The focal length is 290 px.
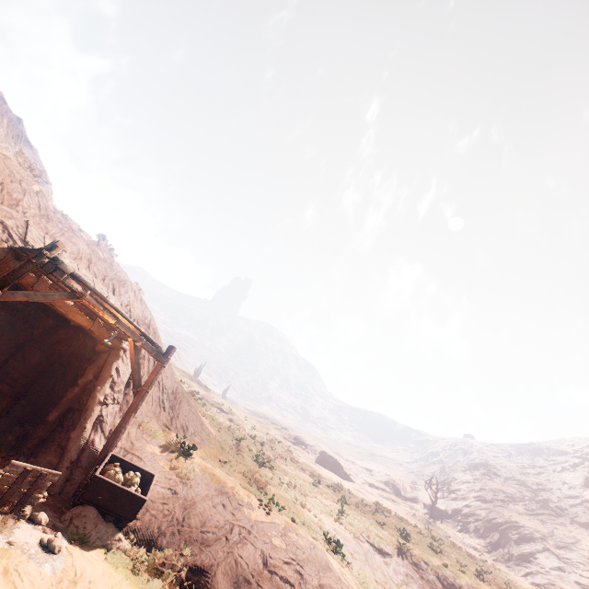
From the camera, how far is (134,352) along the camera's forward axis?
361 inches

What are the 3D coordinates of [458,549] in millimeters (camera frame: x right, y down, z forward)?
(16978, 26395, 30438)

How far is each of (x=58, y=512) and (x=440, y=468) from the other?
84.1 metres

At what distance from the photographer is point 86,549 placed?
6562 mm

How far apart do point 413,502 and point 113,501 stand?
61.3 meters

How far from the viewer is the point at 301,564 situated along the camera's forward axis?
8.50 metres

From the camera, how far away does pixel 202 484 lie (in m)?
9.74

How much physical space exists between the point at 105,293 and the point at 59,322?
200 cm

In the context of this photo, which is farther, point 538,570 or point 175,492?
point 538,570

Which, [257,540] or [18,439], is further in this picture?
[18,439]

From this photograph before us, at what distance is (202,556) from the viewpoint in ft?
24.9

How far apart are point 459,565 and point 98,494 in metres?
26.5

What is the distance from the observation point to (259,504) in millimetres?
9992

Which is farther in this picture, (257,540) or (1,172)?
(1,172)

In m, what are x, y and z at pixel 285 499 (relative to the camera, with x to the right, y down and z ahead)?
(-0.43, 10.02, 14.41)

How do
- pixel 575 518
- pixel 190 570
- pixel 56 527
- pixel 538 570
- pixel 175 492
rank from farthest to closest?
pixel 575 518 > pixel 538 570 > pixel 175 492 > pixel 190 570 > pixel 56 527

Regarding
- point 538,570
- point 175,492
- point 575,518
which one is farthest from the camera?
point 575,518

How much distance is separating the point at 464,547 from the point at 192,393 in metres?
42.6

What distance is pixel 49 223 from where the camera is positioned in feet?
36.2

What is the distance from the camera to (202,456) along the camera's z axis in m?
12.5

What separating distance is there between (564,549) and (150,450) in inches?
2107

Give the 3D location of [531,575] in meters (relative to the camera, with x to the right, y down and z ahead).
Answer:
(25.80, 30.61, 32.06)

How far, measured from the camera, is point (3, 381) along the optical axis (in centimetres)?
1215
